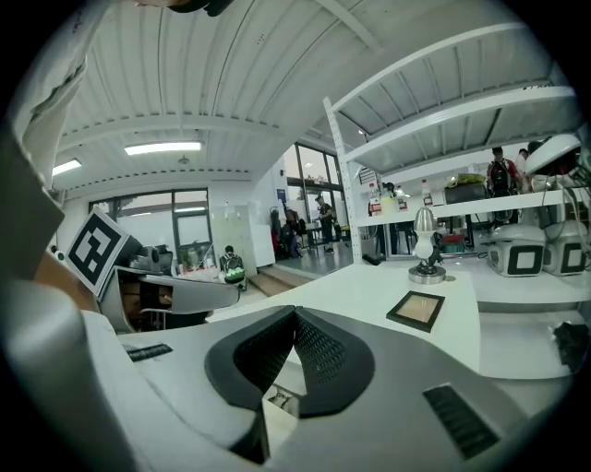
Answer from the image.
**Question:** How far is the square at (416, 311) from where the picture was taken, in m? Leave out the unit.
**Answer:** 0.24

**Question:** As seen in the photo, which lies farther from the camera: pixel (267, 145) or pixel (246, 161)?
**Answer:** pixel (246, 161)

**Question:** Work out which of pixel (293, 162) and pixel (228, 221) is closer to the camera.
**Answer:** pixel (228, 221)

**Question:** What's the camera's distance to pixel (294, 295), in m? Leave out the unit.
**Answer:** 0.51

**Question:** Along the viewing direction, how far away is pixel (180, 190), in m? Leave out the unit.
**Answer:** 2.87

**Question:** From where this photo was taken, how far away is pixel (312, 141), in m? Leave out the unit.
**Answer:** 4.90

